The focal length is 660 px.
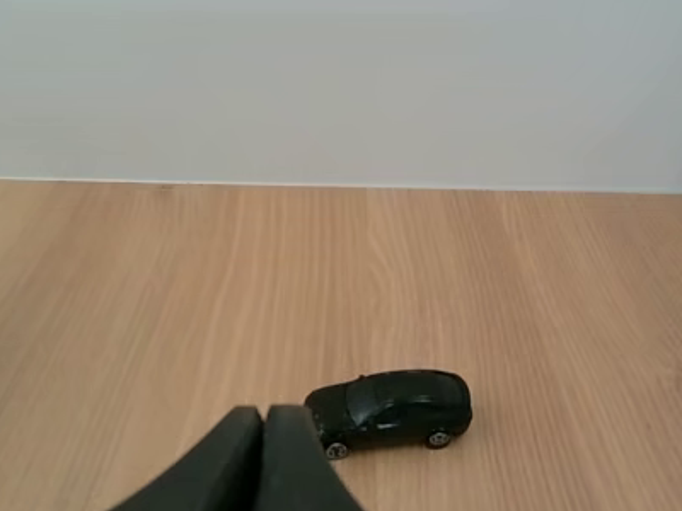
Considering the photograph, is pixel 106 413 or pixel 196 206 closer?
pixel 106 413

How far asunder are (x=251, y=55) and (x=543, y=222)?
200 millimetres

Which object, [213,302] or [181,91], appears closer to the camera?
[213,302]

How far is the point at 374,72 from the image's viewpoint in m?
0.385

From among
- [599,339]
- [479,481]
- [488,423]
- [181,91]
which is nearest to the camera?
[479,481]

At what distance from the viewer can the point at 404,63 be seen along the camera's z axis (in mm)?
381

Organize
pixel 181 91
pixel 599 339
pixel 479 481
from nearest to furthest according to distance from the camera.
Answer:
pixel 479 481, pixel 599 339, pixel 181 91

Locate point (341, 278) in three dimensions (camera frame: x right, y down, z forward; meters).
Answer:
(0.001, 0.012, 0.354)

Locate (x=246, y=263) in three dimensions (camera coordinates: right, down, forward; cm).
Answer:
(-5.2, 0.4, 36.4)

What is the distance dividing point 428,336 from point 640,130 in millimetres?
204

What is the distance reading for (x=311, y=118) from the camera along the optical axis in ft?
1.318

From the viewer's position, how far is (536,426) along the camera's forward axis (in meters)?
0.275

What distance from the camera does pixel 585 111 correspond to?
398mm

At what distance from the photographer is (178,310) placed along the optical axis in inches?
13.06

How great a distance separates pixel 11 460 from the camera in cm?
25.8

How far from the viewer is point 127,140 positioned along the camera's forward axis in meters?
0.412

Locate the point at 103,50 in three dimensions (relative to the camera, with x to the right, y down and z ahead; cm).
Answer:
(-13.6, -11.8, 37.7)

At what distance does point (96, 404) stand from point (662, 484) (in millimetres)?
231

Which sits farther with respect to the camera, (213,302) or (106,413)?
(213,302)

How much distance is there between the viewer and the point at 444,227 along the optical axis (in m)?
0.394

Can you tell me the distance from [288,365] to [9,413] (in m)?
0.120

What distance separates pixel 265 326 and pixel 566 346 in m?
0.145

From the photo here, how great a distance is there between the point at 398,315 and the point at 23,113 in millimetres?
262
